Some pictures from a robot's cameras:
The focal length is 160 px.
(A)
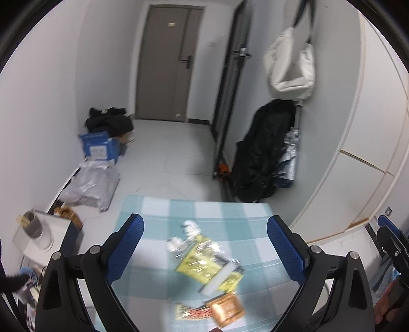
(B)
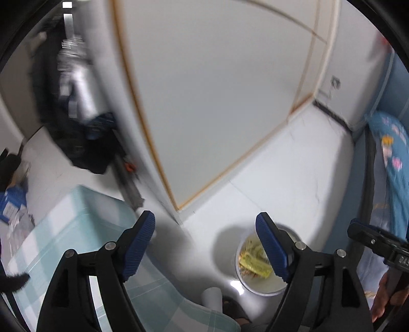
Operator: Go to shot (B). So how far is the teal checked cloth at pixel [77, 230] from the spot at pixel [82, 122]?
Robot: around 20.9 centimetres
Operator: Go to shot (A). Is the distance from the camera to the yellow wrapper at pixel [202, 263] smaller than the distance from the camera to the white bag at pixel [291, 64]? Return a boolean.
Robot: true
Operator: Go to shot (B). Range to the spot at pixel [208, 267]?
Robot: around 52.5 centimetres
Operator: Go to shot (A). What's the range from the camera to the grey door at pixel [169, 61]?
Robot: around 181.4 centimetres
